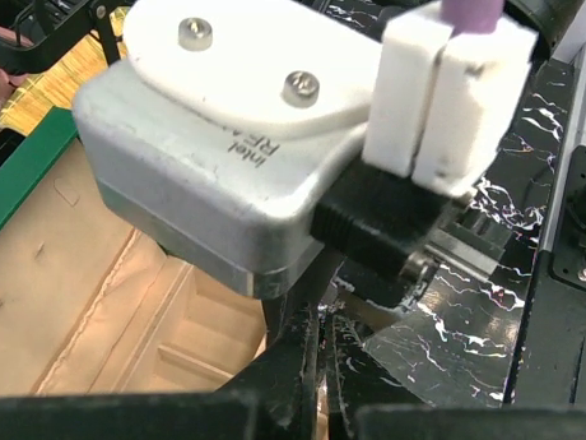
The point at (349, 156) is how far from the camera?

76 mm.

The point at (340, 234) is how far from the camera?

74 mm.

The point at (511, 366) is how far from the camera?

474 mm.

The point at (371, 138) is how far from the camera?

67 mm.

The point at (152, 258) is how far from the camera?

419 mm.

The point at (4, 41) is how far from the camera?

294 mm.

